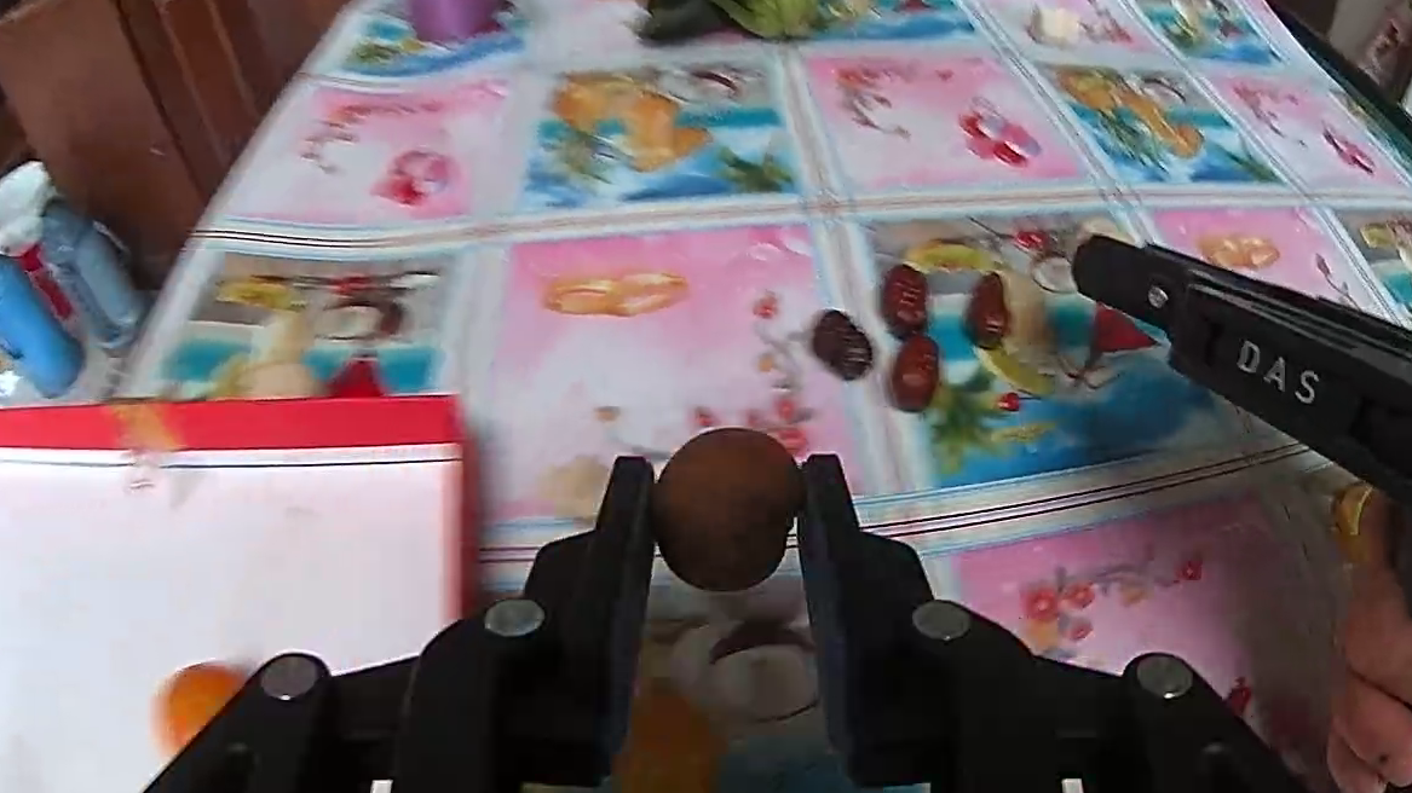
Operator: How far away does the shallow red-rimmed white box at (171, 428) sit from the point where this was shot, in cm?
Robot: approximately 19.4 cm
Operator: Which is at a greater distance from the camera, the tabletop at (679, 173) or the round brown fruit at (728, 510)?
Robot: the tabletop
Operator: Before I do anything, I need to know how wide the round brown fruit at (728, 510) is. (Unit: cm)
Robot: approximately 2.2 cm
